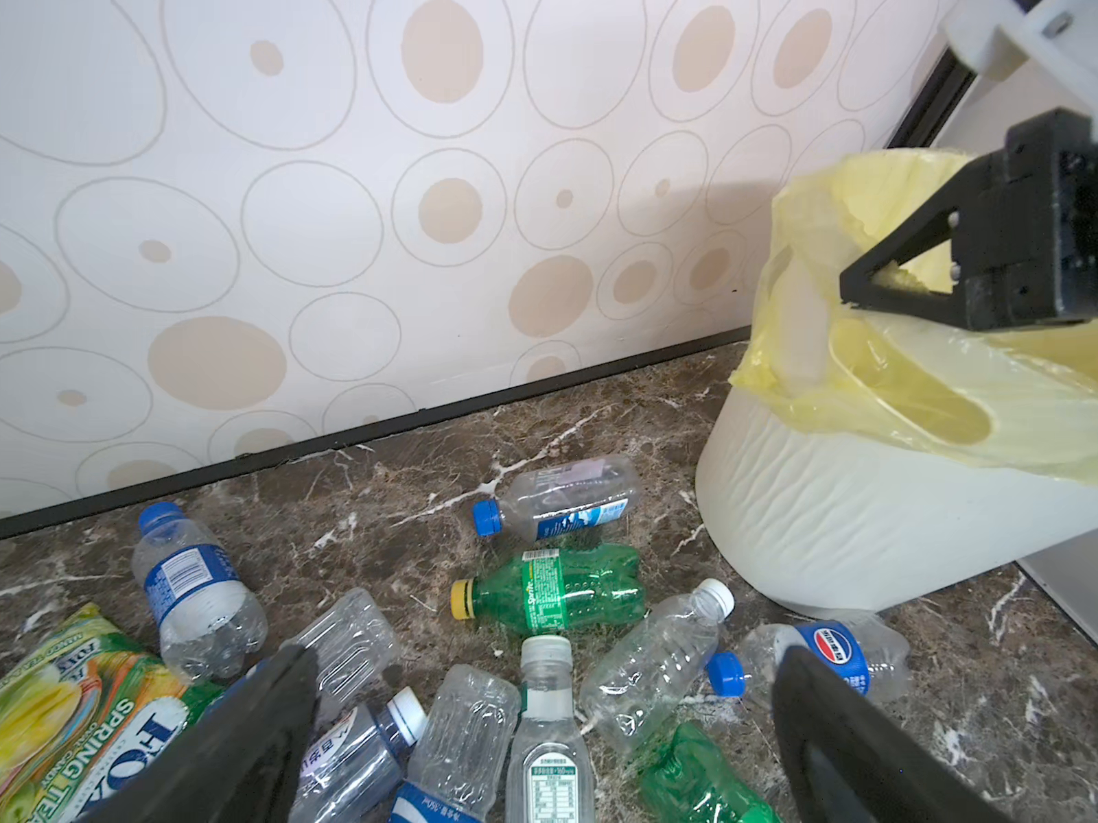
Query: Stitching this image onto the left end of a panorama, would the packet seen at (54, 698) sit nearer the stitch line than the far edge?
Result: no
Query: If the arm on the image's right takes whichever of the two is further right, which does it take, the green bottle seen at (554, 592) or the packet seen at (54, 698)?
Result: the green bottle
